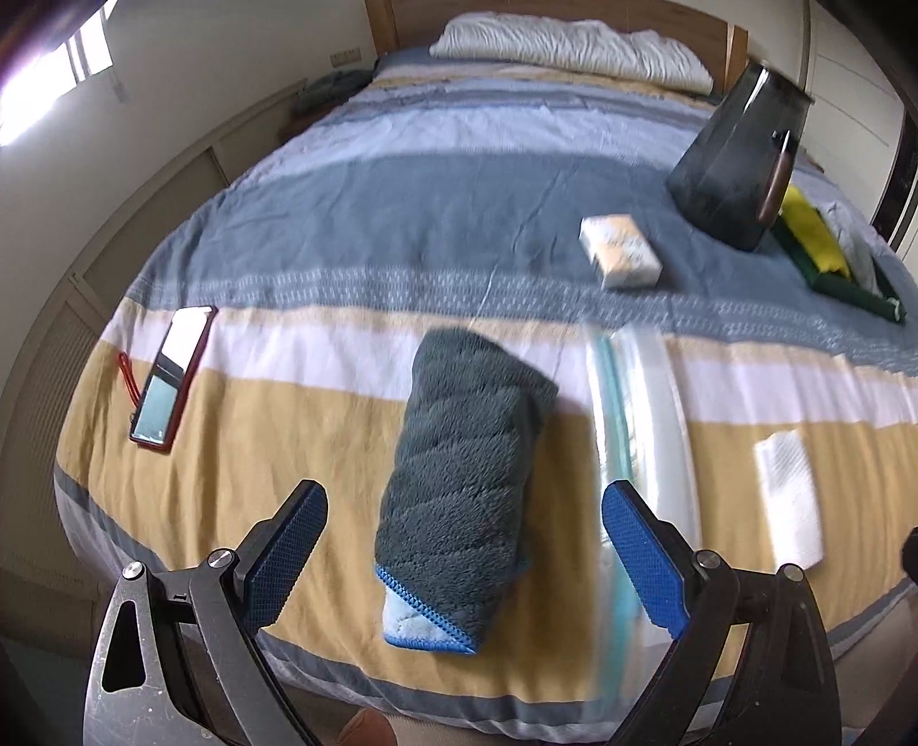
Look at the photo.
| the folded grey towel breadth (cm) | 7.0 |
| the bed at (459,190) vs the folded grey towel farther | bed |
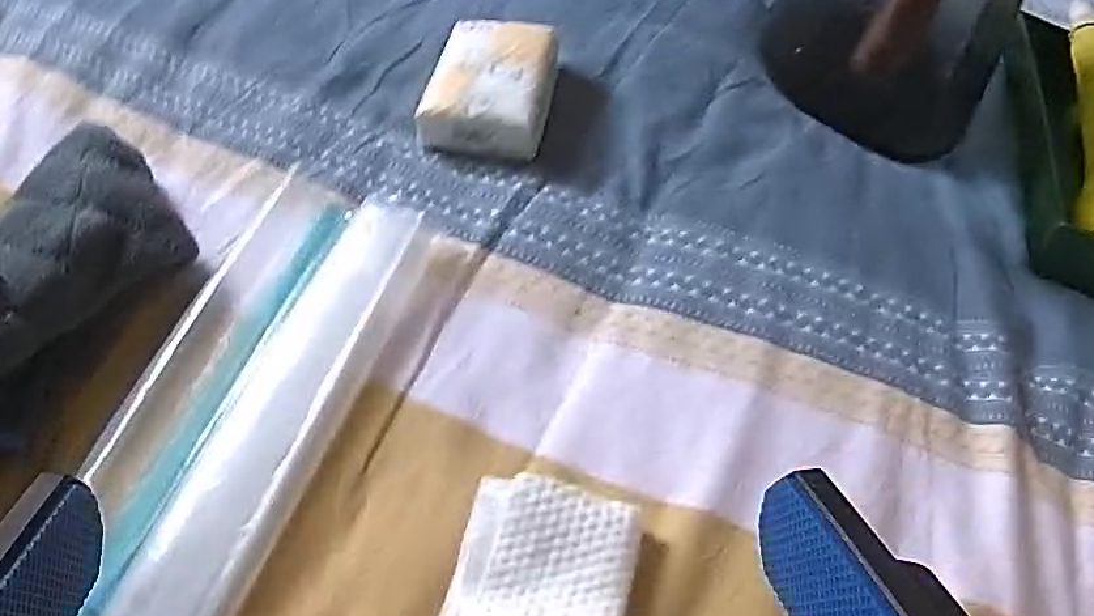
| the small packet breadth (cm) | 6.0 |
